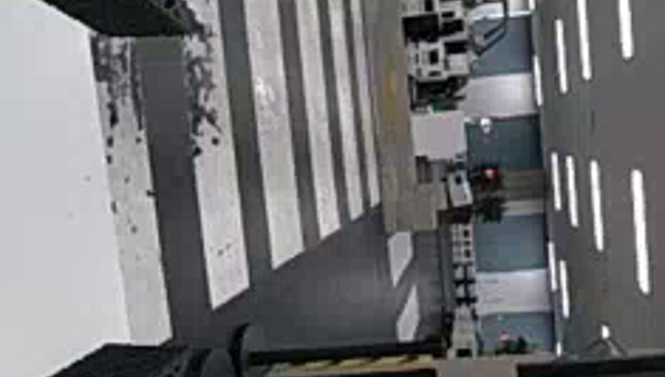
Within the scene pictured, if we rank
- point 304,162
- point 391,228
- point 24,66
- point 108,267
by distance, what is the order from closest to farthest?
point 24,66 → point 108,267 → point 304,162 → point 391,228

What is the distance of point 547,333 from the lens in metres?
13.59

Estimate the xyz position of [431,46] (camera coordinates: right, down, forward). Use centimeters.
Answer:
(148.1, -210.2, 901.3)

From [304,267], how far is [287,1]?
5.401ft

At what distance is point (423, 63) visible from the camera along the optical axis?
9.11m

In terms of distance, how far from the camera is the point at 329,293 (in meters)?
4.30

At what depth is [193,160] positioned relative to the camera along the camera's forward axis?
2503 mm

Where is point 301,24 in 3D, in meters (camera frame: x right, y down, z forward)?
(-0.197, -1.097, 4.153)

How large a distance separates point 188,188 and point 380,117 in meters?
4.61

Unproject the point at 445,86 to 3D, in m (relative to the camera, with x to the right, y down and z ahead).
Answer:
(1.933, -1.731, 10.288)

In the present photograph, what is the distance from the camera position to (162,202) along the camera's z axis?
88.79 inches

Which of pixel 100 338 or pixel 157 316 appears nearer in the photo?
pixel 100 338

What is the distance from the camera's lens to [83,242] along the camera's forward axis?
0.61 meters

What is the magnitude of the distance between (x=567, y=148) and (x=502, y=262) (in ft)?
13.87

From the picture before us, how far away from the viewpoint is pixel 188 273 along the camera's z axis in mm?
2394

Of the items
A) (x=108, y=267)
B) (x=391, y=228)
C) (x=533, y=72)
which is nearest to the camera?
(x=108, y=267)

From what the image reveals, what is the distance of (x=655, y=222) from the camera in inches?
214.09

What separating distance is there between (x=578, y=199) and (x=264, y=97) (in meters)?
7.50

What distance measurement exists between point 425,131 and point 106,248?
835.0 cm

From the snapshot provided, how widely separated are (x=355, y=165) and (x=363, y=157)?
42.7 cm

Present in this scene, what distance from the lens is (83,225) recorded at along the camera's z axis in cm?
60.8

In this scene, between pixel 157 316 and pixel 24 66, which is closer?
pixel 24 66

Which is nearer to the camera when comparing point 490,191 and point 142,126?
point 142,126
